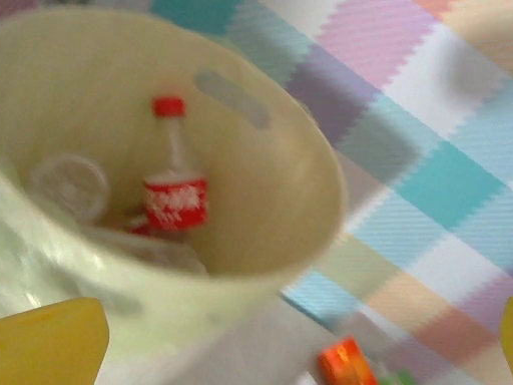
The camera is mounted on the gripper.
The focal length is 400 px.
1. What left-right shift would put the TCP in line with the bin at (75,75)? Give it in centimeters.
left 18.6
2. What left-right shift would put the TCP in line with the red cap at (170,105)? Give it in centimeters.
left 12.6
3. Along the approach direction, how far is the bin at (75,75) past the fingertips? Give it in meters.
0.258
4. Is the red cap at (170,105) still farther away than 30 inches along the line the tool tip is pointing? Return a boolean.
False
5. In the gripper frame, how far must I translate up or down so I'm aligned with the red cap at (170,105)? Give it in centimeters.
down 4.0
